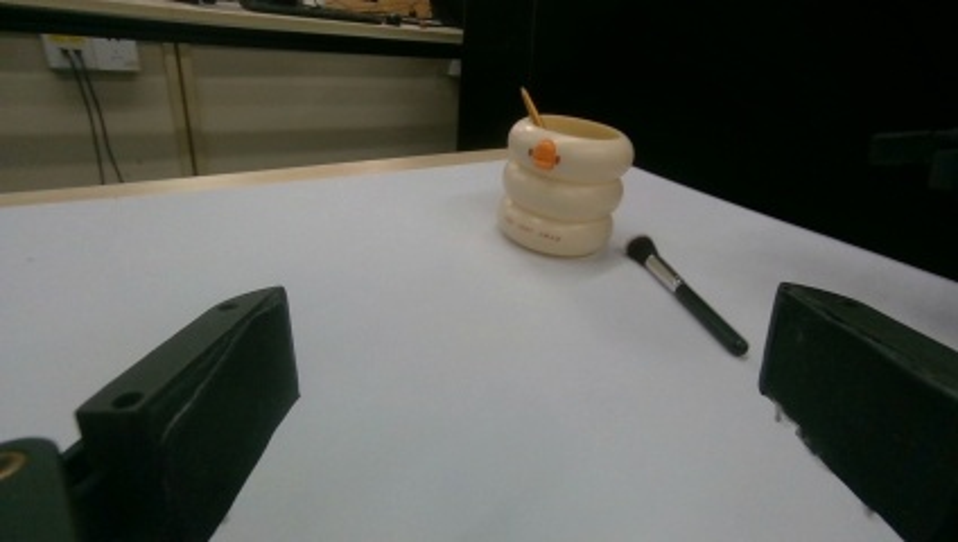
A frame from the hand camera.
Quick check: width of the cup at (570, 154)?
approx. 10.0 cm

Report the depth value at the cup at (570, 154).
approx. 36.3 cm

